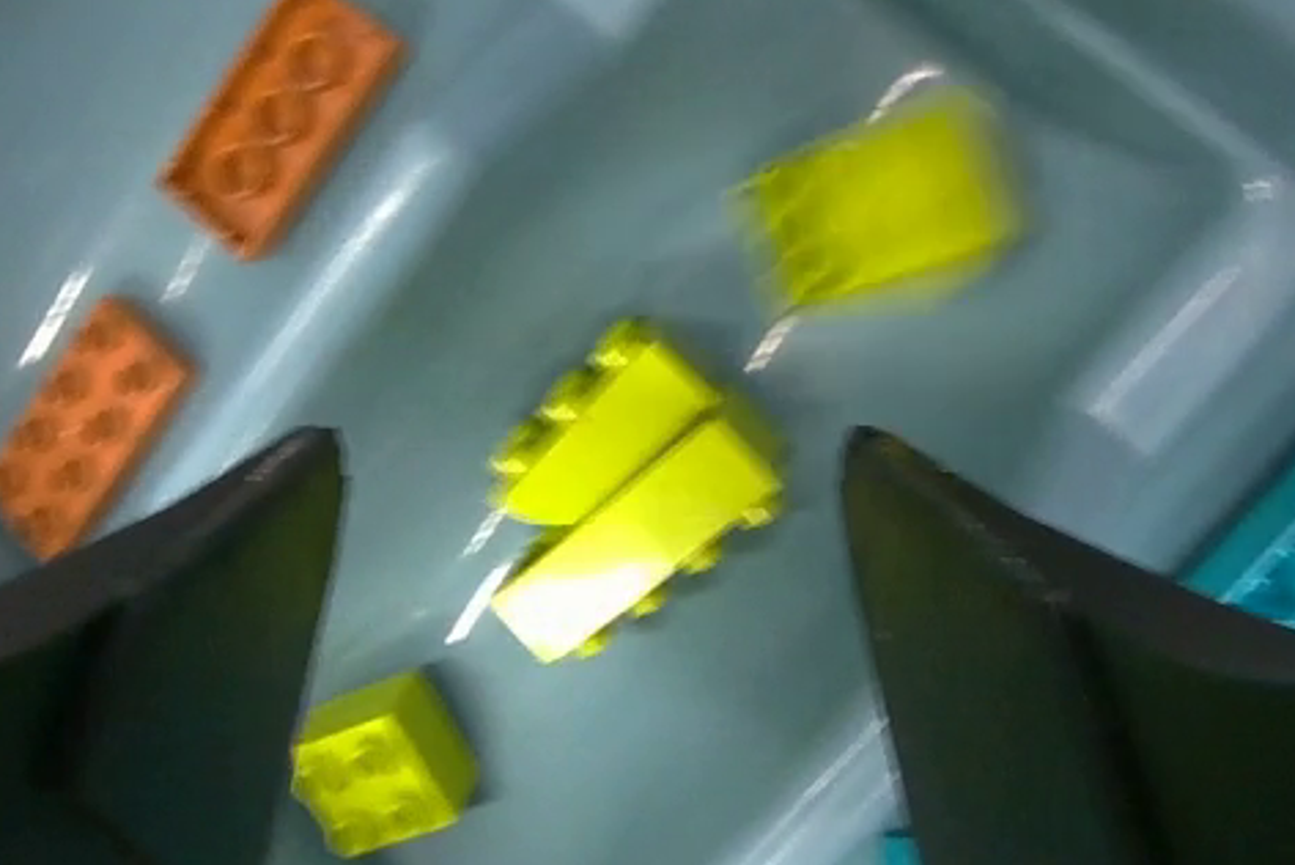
If each object's y is its pixel distance from the top edge of the image, which is nearer zero, the orange brick at 270,138 or the yellow-orange lego at 385,764? Format: JSON
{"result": "the orange brick"}
Taking the top-left corner as the origin, which would have the maximum y pixel coordinate, the yellow-orange lego at 385,764 or the orange brick at 270,138? Format: JSON
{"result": "the yellow-orange lego"}
If someone looks at a mirrored copy of this photo, which side, right or left, should they search for the yellow-orange lego at 385,764? Format: JSON
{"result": "right"}
